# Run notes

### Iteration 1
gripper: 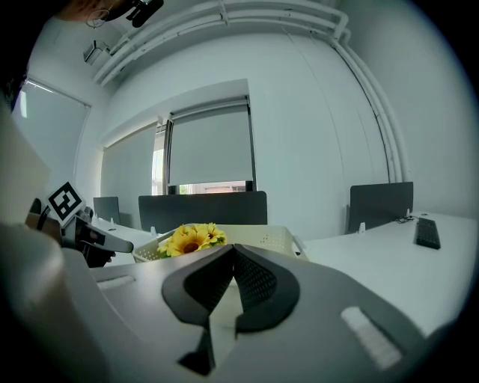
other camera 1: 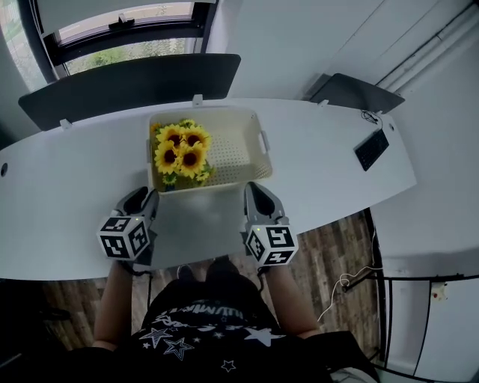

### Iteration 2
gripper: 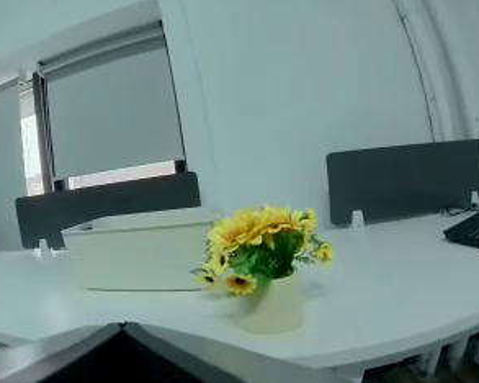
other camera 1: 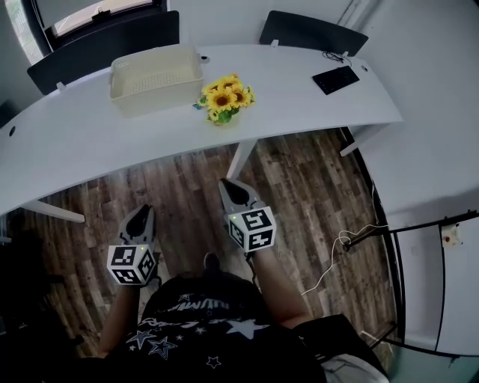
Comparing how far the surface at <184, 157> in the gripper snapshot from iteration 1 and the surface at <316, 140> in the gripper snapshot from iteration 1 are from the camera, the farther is the surface at <184, 157> in the gripper snapshot from iteration 1.
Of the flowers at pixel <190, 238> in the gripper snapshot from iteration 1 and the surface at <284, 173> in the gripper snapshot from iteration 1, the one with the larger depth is the surface at <284, 173> in the gripper snapshot from iteration 1.
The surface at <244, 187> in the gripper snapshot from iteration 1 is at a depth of 853 millimeters.
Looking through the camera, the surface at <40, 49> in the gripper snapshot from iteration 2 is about 849 millimeters away.
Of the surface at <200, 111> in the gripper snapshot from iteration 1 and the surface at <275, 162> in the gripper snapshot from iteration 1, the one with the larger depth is the surface at <200, 111> in the gripper snapshot from iteration 1.
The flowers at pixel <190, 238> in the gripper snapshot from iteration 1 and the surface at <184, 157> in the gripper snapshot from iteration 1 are 778 millimeters apart.
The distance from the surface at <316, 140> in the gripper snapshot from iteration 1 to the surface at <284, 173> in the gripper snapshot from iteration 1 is 282 millimeters.
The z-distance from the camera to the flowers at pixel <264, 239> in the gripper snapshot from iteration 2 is 332 millimeters.
